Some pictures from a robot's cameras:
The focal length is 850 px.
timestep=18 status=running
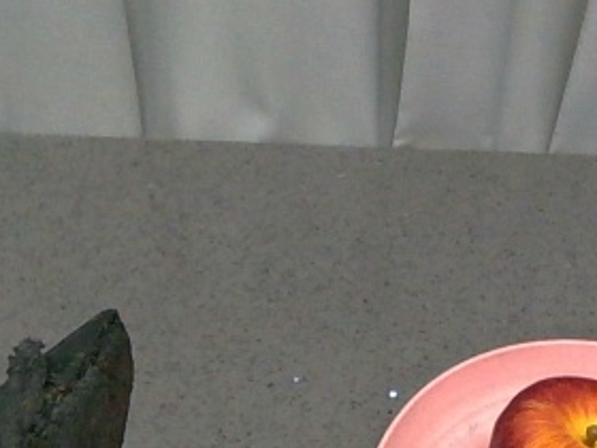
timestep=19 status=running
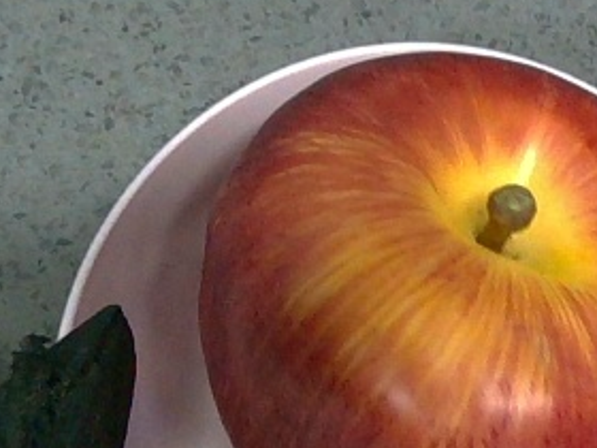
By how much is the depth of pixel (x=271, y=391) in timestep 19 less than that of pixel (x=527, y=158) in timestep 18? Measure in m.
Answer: 0.559 m
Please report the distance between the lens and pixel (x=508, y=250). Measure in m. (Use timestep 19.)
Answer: 0.106 m
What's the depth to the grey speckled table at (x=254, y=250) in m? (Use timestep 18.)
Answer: 0.574 m
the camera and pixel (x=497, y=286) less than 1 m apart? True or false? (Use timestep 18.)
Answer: True
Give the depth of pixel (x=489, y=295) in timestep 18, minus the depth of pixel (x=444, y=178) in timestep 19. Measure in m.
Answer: 0.425 m
